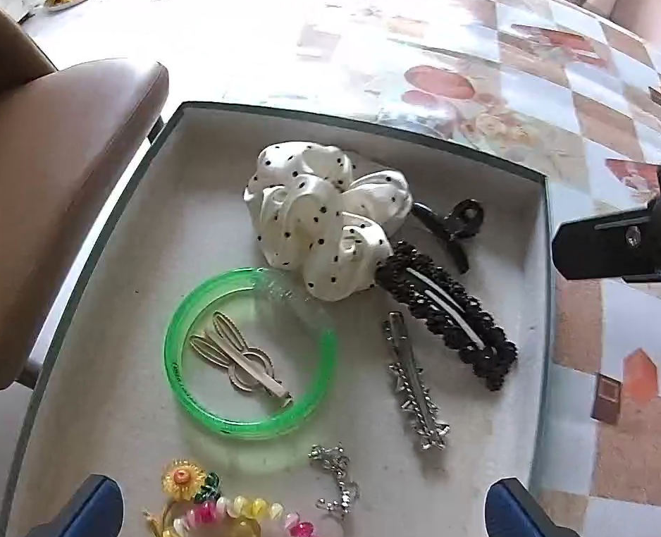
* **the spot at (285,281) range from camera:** 19 cm.
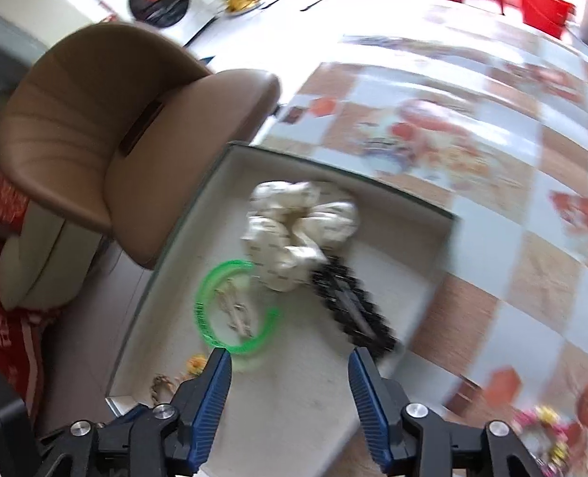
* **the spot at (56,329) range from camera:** 124 cm.
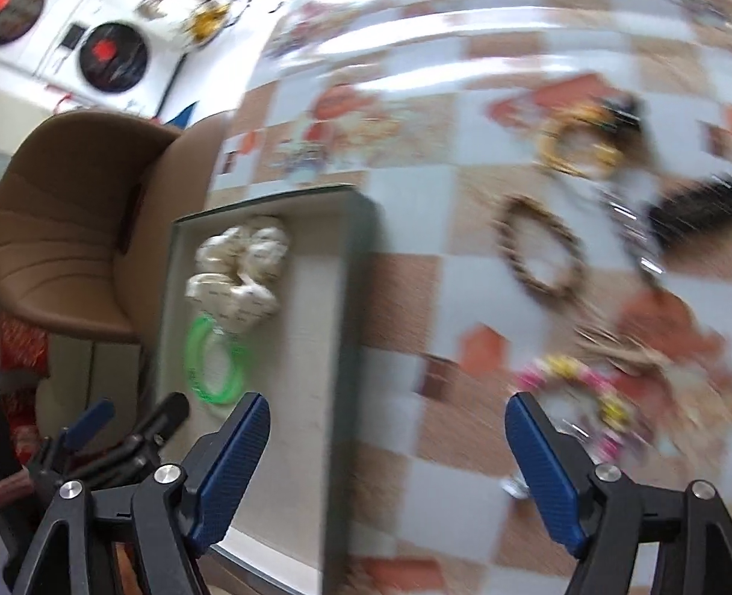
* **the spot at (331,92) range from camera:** 30 cm.
